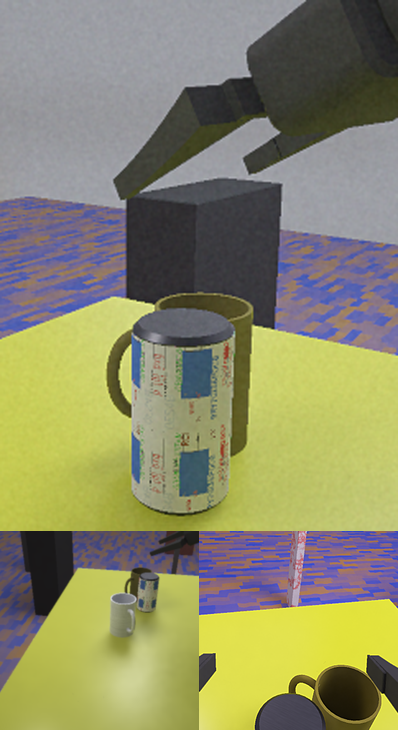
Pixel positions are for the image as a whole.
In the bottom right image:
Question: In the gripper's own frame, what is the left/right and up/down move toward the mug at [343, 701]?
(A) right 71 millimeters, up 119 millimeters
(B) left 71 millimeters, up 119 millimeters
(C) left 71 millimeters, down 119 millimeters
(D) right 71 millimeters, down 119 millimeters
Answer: (D) right 71 millimeters, down 119 millimeters

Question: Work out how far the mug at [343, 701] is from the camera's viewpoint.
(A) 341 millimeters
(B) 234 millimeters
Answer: (A) 341 millimeters

